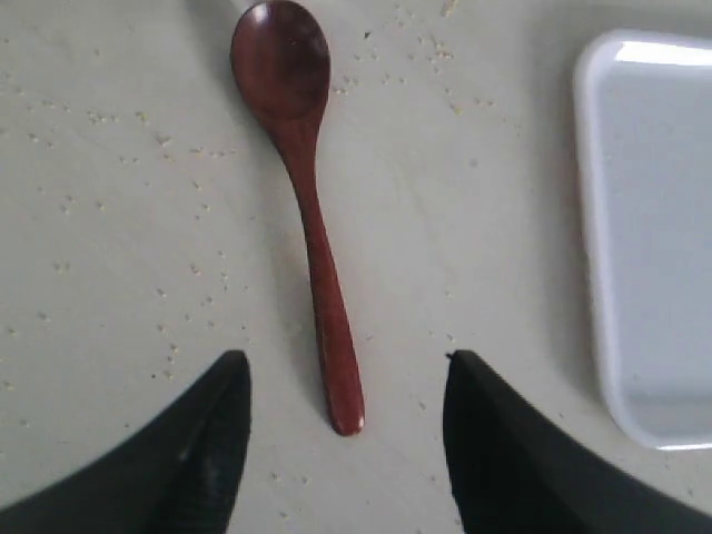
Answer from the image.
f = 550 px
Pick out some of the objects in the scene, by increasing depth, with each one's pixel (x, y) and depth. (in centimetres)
1. brown wooden spoon: [280, 58], 22.6 cm
2. white plastic tray: [644, 100], 28.1 cm

